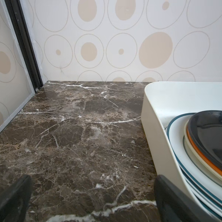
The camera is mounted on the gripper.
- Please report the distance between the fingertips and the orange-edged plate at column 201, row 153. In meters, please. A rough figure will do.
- 0.16 meters
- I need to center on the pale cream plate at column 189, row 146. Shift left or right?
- Right
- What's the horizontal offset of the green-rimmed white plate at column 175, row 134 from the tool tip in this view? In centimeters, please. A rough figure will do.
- Right by 15 centimeters
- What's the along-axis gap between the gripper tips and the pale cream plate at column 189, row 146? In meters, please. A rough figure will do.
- 0.08 meters
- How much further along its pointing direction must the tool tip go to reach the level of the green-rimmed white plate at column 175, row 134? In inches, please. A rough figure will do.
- 4 inches
